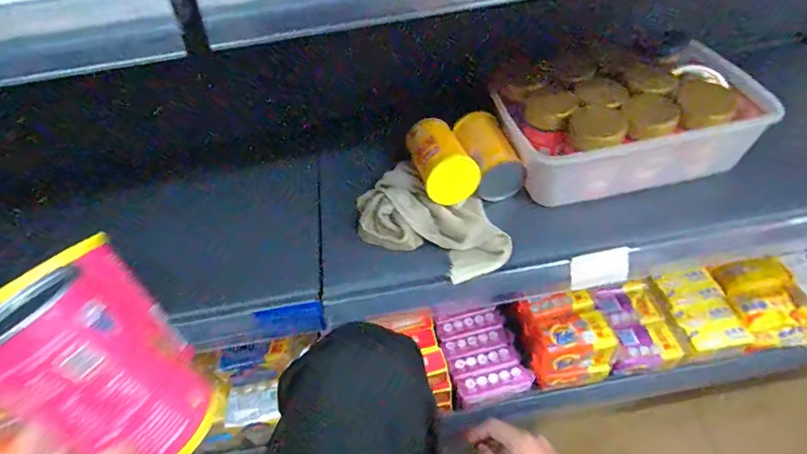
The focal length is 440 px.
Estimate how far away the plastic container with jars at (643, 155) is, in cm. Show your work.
Edges: (514, 148), (771, 92)
Actual size ≈ 35.0 cm
Size in pixels = sqrt((771 - 514)^2 + (148 - 92)^2) = 263 px
Depth = focal length * actual size / size in pixels = 440 * 35.0 / 263 = 58.6 cm
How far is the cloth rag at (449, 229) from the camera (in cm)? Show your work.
Edges: (365, 191), (506, 263)
Actual size ≈ 20.1 cm
Size in pixels = sqrt((506 - 365)^2 + (263 - 191)^2) = 158 px
Depth = focal length * actual size / size in pixels = 440 * 20.1 / 158 = 56.0 cm
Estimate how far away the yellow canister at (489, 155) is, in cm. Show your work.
Edges: (474, 111), (506, 198)
Actual size ≈ 12.7 cm
Size in pixels = sqrt((506 - 474)^2 + (198 - 111)^2) = 93 px
Depth = focal length * actual size / size in pixels = 440 * 12.7 / 93 = 60.1 cm
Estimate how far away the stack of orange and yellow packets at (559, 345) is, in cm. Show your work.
Edges: (524, 348), (613, 330)
Actual size ≈ 15.0 cm
Size in pixels = sqrt((613 - 524)^2 + (348 - 330)^2) = 91 px
Depth = focal length * actual size / size in pixels = 440 * 15.0 / 91 = 72.5 cm
